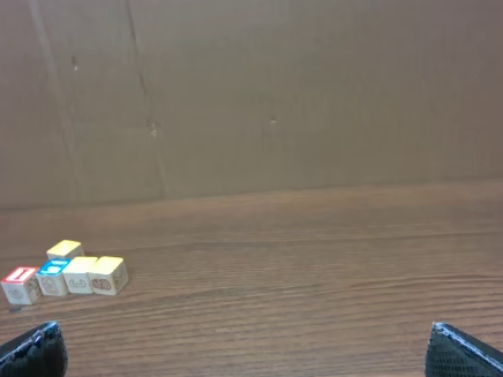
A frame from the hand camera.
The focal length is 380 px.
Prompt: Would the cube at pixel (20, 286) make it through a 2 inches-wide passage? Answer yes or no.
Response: Yes.

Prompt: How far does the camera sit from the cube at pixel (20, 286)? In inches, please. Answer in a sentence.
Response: I'd say 16.0 inches.

